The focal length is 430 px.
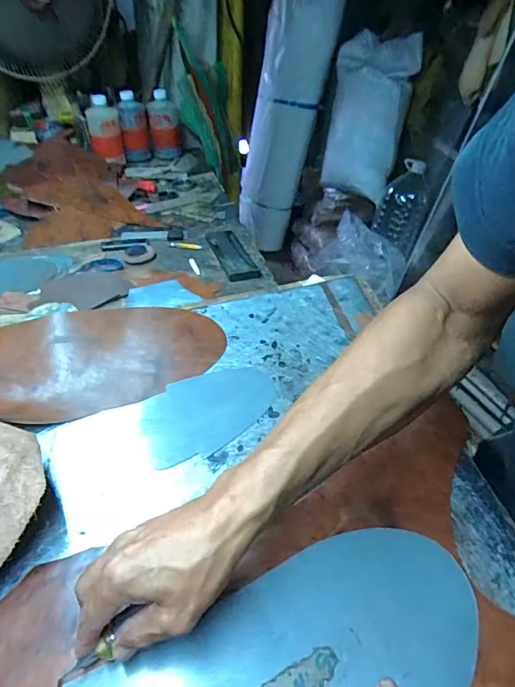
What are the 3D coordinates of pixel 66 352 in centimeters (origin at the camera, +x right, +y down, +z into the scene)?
(-23.5, 1.1, 52.9)

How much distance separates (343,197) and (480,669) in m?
1.906

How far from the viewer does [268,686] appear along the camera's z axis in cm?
30.8

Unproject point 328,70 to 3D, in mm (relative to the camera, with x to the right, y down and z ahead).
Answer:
(331, -1262, 1995)

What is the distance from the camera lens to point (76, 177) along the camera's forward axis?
0.922 m

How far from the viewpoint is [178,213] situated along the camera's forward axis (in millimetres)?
920

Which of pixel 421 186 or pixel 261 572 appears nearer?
pixel 261 572

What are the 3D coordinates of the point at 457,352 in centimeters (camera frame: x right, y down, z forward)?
(15.4, 0.7, 33.2)

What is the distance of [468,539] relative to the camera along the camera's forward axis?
381mm

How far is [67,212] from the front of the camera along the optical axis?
0.851 metres

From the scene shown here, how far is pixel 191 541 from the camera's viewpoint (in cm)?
28.1

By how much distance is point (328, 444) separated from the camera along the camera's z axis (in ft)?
1.013

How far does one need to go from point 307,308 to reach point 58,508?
379 millimetres

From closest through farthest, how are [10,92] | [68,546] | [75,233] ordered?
[68,546] < [75,233] < [10,92]

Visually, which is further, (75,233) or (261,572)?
(75,233)

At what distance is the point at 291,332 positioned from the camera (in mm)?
569

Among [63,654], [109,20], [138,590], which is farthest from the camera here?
[109,20]

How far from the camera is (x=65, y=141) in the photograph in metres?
1.022

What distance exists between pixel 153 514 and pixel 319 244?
6.180ft

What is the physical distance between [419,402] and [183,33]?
1099 mm

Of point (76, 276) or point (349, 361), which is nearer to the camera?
point (349, 361)

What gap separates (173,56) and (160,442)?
88.0cm

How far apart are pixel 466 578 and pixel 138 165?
106.2cm
